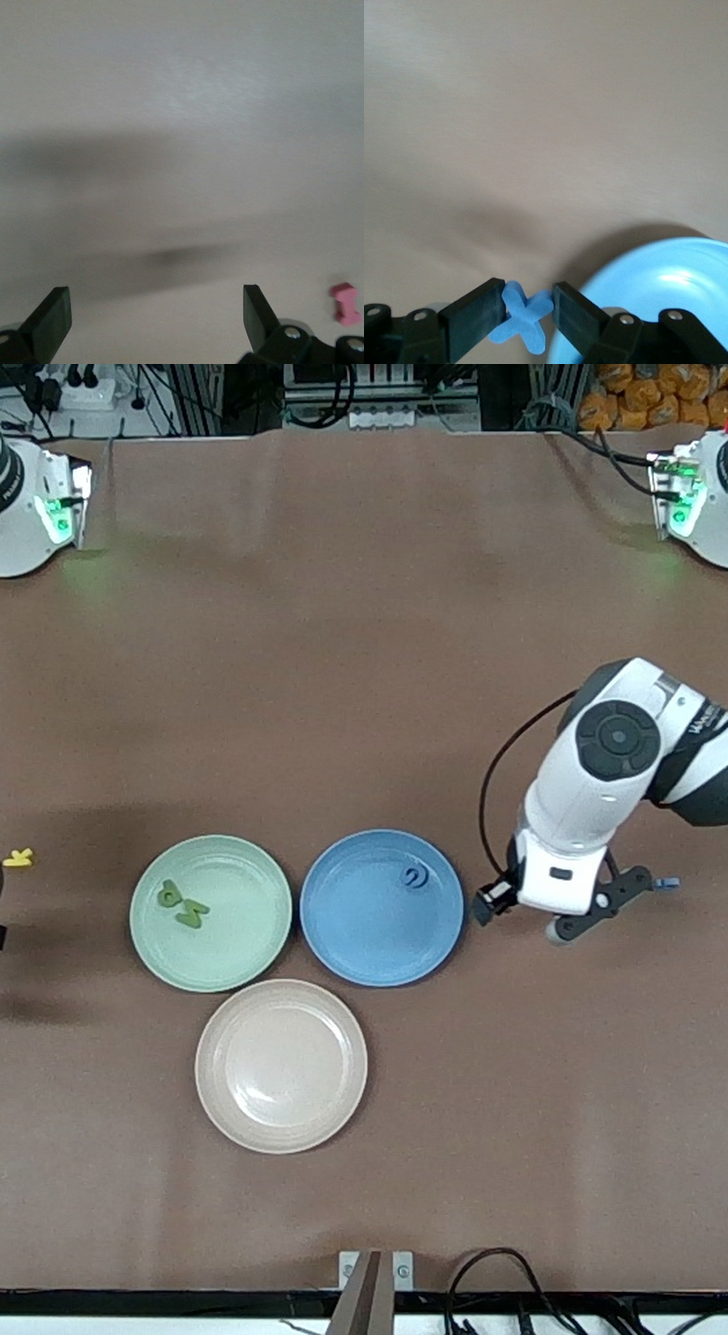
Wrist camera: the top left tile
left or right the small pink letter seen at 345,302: Right.
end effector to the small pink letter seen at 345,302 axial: 57 mm.
